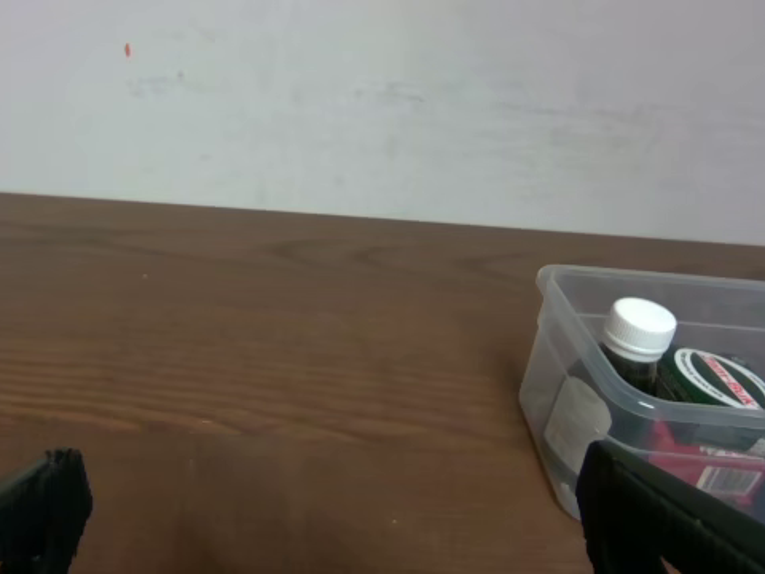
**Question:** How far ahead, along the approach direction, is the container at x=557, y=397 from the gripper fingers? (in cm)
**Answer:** 17.1

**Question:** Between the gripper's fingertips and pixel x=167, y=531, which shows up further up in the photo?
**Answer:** the gripper's fingertips

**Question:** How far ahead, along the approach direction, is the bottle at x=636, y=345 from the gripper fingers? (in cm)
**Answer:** 14.6

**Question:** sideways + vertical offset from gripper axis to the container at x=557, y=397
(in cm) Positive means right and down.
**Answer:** 13.8, 11.7

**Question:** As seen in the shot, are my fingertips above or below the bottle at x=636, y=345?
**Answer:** below

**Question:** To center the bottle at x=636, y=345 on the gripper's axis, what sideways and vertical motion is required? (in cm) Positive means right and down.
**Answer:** 15.6, 6.5

